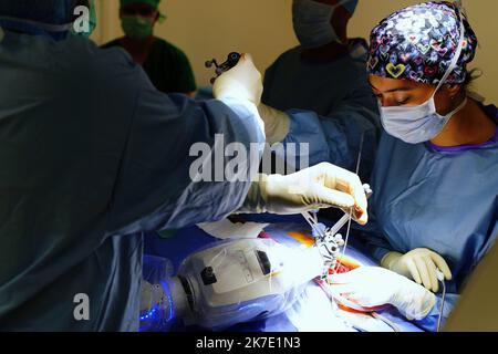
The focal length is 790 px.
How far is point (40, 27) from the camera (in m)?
1.514
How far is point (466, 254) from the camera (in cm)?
181.6
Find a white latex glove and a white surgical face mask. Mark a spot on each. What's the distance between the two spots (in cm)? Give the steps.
White latex glove: at (308, 193), depth ≈ 173.0 cm
White surgical face mask: at (423, 113), depth ≈ 181.3 cm
Offset in the image plane ≈ 32.5 cm
Depth offset = 181.3 - 173.0 = 8.3 cm
Distance = sqrt(offset in the image plane^2 + depth offset^2) = sqrt(32.5^2 + 8.3^2) = 33.5 cm
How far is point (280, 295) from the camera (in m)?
1.820
